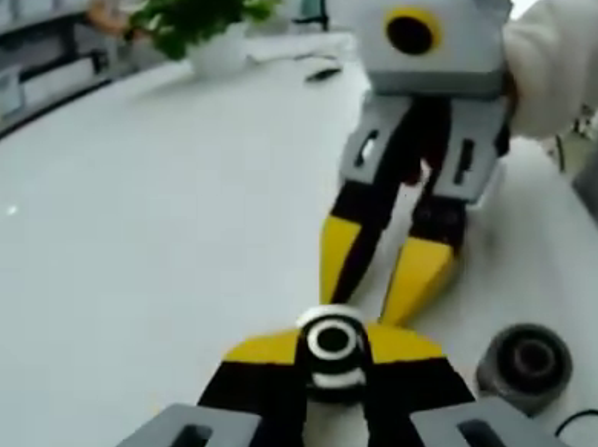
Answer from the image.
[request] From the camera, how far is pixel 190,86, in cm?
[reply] Roughly 67.6 cm.
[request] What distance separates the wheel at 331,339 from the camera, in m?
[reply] 0.131 m, roughly.
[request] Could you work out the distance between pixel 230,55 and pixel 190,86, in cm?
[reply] Just about 12.0 cm.
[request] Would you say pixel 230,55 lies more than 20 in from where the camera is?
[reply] yep
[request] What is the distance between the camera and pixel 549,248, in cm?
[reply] Depth: 16.8 cm.
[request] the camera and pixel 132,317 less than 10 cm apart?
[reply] nope
